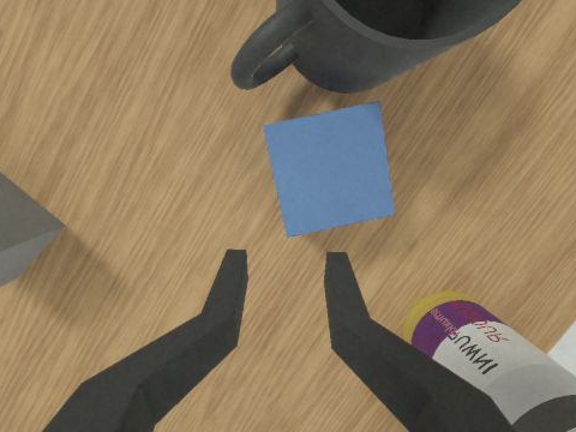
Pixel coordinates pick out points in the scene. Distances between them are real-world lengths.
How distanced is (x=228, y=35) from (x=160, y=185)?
0.100 meters

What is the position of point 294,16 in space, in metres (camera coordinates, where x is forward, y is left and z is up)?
(0.116, -0.002, 0.071)

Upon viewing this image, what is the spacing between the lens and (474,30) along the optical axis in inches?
4.32

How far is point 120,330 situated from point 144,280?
0.043 meters

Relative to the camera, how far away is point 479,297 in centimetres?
24.0

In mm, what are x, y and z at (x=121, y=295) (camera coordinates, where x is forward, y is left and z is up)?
(222, 115, -55)

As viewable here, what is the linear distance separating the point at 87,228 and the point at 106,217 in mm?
15

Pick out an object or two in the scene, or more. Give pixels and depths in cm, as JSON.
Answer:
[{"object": "cube", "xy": [330, 168], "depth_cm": 15.7}]

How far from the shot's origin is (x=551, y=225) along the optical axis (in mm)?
232

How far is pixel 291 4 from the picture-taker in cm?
11.6

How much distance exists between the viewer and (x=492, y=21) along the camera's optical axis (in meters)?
0.109

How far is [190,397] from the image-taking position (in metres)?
0.242

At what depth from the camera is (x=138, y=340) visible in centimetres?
22.9

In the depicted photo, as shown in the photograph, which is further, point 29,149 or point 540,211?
point 540,211

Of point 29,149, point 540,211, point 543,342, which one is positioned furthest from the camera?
point 543,342

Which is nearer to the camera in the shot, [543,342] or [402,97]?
[402,97]

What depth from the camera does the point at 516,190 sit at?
0.225m

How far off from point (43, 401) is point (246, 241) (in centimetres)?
19.2
